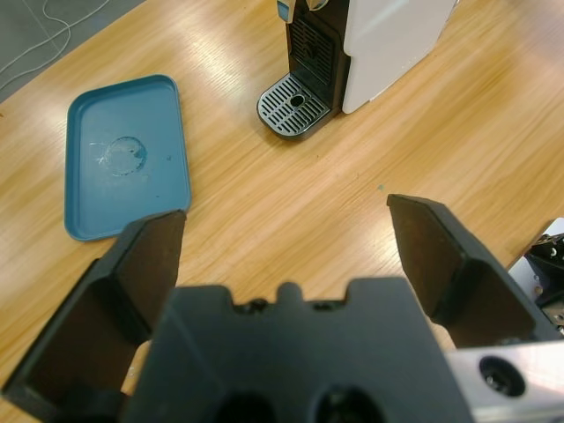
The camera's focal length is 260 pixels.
<question>Check if the spot at (396,67) is closer to camera than the spot at (368,32).
(A) No (B) Yes</question>
<answer>A</answer>
<question>What is the distance between the spot at (101,359) and the spot at (472,105), measured point to point?
(A) 47 cm (B) 87 cm</question>
<answer>A</answer>
<question>Check whether the spot at (101,359) lies at a greater depth than the spot at (489,156).
(A) Yes (B) No</question>
<answer>B</answer>
<question>How far from the camera would you say the spot at (472,105) is?
(A) 36 cm (B) 74 cm</question>
<answer>A</answer>
<question>Could you tell me how far apart the spot at (396,67) and the spot at (157,118) really are?
(A) 154 cm (B) 329 cm (C) 73 cm (D) 34 cm</question>
<answer>D</answer>
<question>Depth to the spot at (157,118), please.
(A) 8 cm (B) 4 cm (C) 18 cm (D) 38 cm</question>
<answer>D</answer>
<question>the depth at the spot at (374,176)?
(A) 8 cm (B) 34 cm (C) 17 cm (D) 71 cm</question>
<answer>B</answer>
